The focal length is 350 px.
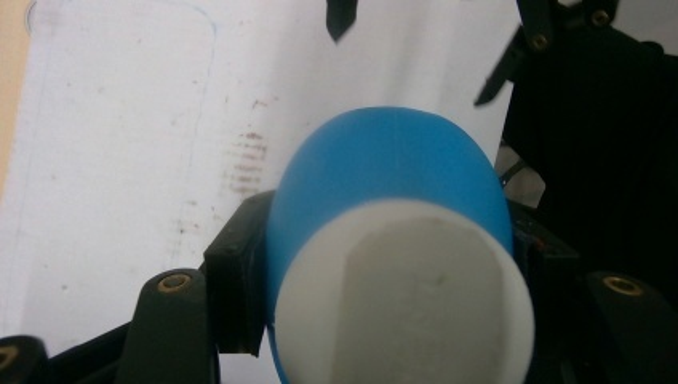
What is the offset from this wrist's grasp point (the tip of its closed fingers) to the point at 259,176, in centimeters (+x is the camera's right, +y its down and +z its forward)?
(-9.1, -2.3, 24.1)

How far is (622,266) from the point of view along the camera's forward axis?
36.0cm

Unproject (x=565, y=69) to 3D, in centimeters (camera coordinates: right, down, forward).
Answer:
(25.1, -13.7, 38.3)

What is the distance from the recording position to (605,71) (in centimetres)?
37.8

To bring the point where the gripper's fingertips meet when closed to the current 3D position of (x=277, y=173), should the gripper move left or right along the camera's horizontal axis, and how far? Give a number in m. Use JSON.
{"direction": "left", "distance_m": 0.072}

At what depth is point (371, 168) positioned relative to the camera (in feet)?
0.225

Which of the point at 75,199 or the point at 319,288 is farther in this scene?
the point at 75,199

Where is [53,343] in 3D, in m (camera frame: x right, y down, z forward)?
(-0.314, 0.166, 0.378)

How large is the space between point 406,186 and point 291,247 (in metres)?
0.026

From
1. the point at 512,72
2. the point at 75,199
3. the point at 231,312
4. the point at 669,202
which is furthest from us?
the point at 75,199

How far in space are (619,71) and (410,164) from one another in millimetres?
443

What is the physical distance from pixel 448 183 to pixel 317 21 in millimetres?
328

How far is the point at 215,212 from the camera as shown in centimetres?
35.9

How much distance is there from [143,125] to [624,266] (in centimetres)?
52.5

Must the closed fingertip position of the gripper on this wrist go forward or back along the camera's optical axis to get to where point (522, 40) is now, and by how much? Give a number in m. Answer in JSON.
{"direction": "forward", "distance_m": 0.047}

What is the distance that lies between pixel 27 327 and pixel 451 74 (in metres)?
0.526

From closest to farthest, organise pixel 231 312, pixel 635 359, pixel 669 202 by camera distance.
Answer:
pixel 635 359, pixel 231 312, pixel 669 202

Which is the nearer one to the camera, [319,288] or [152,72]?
[319,288]

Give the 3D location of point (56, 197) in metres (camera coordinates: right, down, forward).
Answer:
(-0.306, 0.006, 0.373)

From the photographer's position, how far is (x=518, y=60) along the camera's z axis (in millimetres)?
165

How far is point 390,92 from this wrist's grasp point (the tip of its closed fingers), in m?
0.256

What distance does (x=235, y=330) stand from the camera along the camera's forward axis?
0.074 m

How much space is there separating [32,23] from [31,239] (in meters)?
0.232

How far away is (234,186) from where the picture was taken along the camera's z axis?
0.357m

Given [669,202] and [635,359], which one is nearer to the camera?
[635,359]

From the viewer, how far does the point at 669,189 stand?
0.333 meters

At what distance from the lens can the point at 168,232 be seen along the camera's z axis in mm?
364
